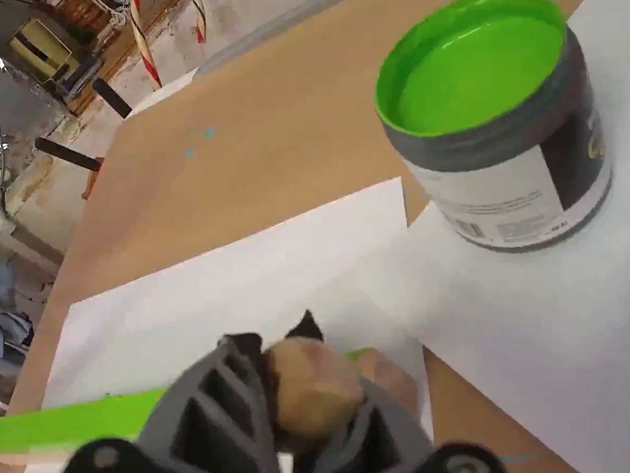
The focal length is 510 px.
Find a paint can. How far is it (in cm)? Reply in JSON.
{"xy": [483, 96], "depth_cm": 16.2}
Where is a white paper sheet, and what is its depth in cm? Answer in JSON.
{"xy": [127, 340], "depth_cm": 32.8}
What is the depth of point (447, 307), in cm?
20.7
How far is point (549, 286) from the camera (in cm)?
18.6
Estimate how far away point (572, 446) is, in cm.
15.2
